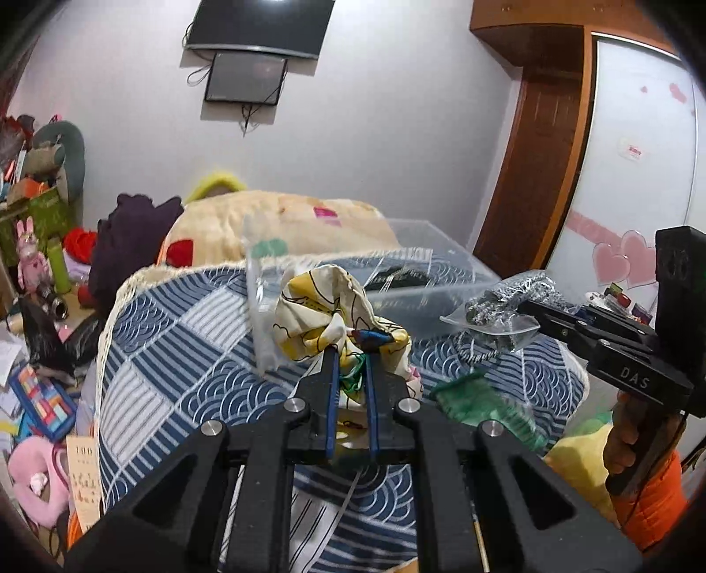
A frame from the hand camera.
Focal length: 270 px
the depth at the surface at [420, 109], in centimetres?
152.6 centimetres, roughly.
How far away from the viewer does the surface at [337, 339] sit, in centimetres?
Its depth is about 11.1 centimetres.
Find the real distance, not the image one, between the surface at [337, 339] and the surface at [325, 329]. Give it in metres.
About 0.006 metres.
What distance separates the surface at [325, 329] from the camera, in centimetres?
Around 11.2 centimetres.
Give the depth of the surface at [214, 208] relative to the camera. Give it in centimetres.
The depth is 68.2 centimetres.
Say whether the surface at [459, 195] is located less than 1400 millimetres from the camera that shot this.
No.
